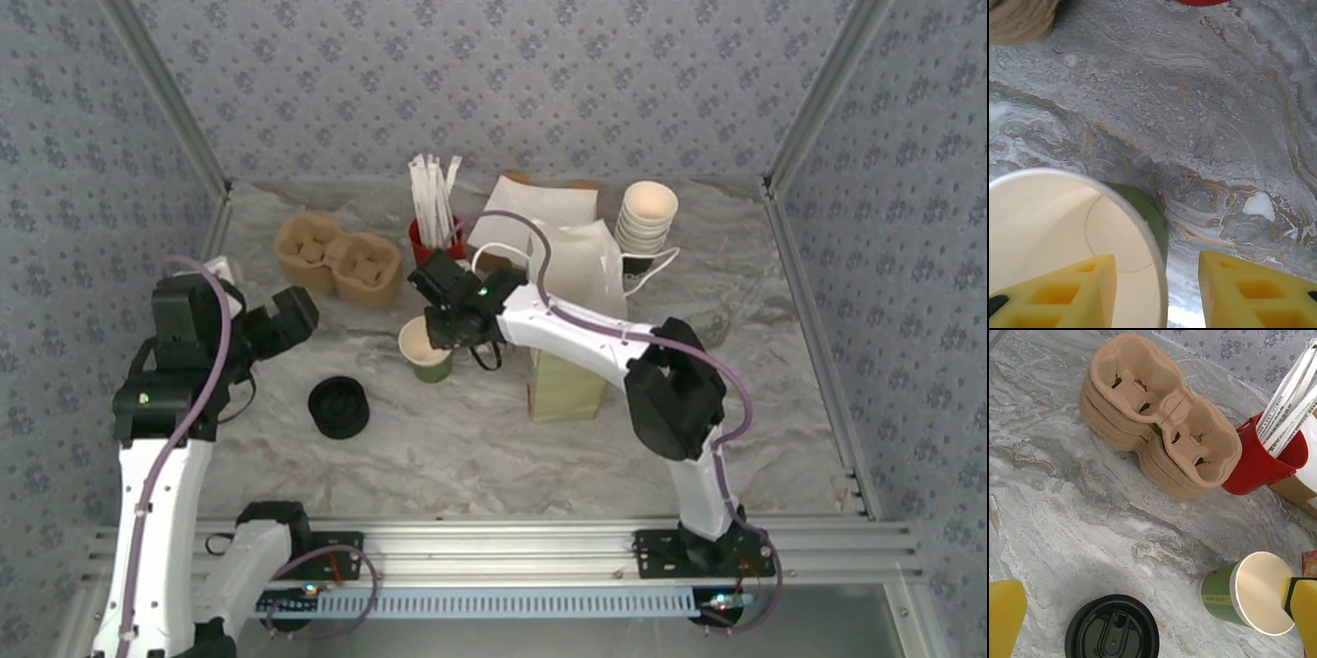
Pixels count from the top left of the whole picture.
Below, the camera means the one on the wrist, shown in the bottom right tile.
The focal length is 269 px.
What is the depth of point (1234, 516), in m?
0.451
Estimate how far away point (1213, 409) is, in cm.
34.6
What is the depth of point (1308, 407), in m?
0.371
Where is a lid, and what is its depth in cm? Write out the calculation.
Pixel: (1111, 630)
Opposite edges: (1068, 626), (1156, 626)
Apparent size = 1156 - 1068 = 88 px
True size ~ 9.5 cm
Depth = focal length * true size / apparent size = 269 * 9.5 / 88 = 29.0 cm
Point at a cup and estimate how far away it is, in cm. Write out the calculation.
Pixel: (1236, 600)
Opposite edges: (1245, 557), (1247, 626)
Apparent size = sqrt((1247 - 1245)**2 + (626 - 557)**2) = 69 px
True size ~ 7.1 cm
Depth = focal length * true size / apparent size = 269 * 7.1 / 69 = 27.7 cm
